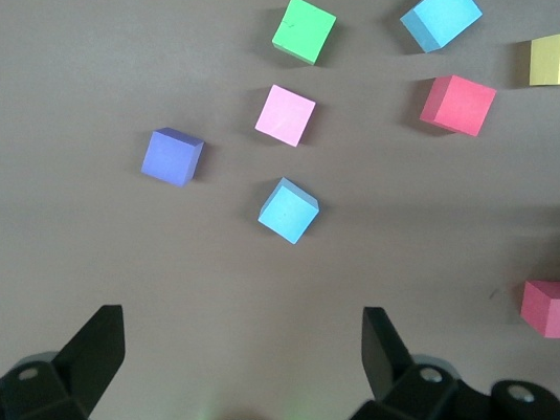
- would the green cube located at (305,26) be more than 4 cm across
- yes
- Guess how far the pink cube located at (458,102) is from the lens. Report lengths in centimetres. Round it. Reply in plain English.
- The distance between the lens and the pink cube located at (458,102) is 51 cm.
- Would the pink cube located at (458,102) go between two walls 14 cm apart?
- yes
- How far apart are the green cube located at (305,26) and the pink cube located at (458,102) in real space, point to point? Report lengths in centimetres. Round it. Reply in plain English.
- A straight line from the green cube located at (305,26) to the pink cube located at (458,102) would be 21 cm long.
